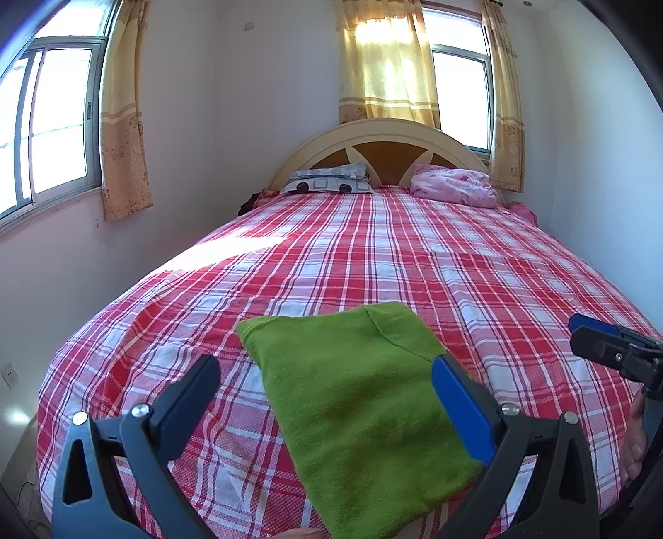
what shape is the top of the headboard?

it's a rounded arch.

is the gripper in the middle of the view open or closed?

it's open.

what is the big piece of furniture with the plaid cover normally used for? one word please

sleeping

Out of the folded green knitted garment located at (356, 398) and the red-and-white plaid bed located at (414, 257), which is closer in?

Measured from the camera, the closer of the folded green knitted garment located at (356, 398) and the red-and-white plaid bed located at (414, 257) is the folded green knitted garment.

